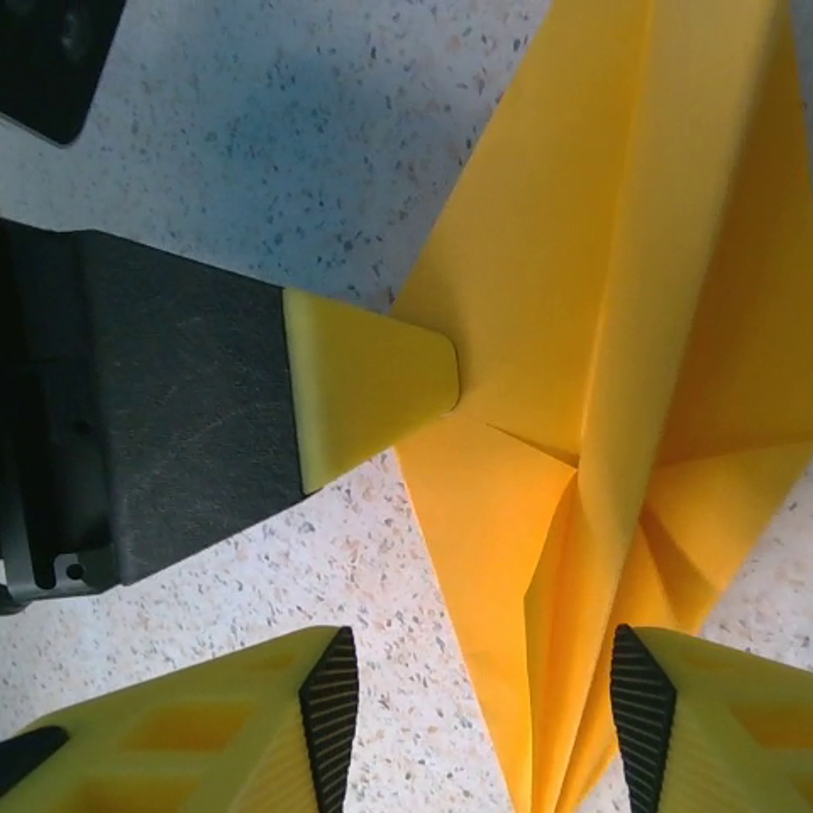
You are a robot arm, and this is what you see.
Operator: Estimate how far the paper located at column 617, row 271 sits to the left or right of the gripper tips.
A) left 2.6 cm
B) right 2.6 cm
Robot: B
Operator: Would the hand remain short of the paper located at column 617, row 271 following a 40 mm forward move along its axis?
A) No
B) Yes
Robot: B
